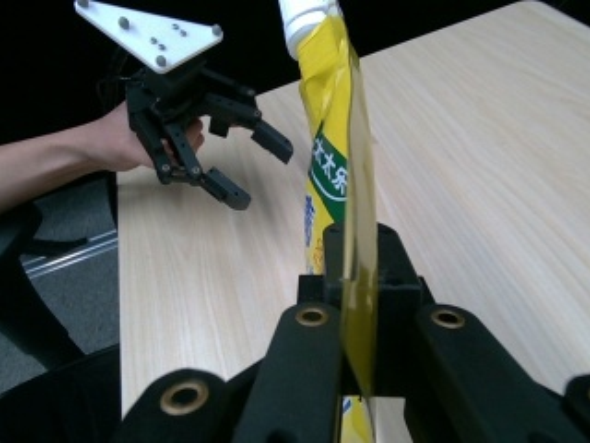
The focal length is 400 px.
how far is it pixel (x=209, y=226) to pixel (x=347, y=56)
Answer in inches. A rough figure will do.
Roughly 13 in.
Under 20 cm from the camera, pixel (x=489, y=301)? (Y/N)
N.
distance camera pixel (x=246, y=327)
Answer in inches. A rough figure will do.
Roughly 13 in.
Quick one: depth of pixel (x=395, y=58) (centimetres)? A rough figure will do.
Roughly 52 cm.
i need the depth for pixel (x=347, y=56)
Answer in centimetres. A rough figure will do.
Roughly 10 cm.
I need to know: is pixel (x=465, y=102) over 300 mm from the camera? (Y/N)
Y.
